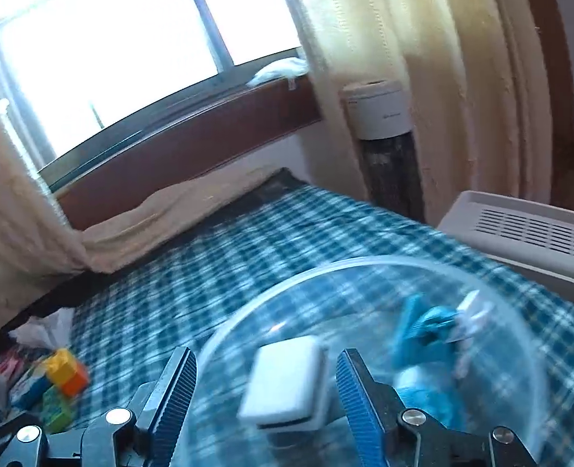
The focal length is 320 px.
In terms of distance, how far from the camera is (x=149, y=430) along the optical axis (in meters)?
0.064

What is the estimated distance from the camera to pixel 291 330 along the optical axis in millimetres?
258

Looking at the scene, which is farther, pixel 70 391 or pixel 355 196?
pixel 355 196

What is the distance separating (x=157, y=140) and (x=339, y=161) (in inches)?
13.75

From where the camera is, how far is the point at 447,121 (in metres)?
0.743

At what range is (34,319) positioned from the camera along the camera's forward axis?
36.8cm

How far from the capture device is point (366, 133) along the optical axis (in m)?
0.558

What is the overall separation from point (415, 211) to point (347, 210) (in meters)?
0.322

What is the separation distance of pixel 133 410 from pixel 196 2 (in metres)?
0.777

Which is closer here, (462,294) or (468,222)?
(462,294)

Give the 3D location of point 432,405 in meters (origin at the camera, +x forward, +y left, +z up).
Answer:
(0.129, -0.074, -0.081)

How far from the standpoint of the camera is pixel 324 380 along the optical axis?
17.9 centimetres

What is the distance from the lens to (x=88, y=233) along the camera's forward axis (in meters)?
0.477

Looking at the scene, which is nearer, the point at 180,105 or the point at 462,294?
the point at 462,294

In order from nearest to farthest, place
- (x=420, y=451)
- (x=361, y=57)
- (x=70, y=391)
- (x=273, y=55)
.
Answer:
(x=420, y=451) < (x=70, y=391) < (x=361, y=57) < (x=273, y=55)

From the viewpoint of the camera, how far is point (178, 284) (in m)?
0.382

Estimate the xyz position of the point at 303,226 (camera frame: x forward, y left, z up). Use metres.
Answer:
(0.397, -0.020, 0.009)

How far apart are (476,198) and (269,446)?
0.586 metres

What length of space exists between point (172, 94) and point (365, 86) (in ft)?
1.369

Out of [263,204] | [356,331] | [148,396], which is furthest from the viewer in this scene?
[263,204]

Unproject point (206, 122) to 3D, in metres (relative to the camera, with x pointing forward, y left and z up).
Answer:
(0.566, 0.148, 0.212)

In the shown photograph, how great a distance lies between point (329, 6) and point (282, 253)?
0.523 m

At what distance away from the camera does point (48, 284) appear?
49.4cm
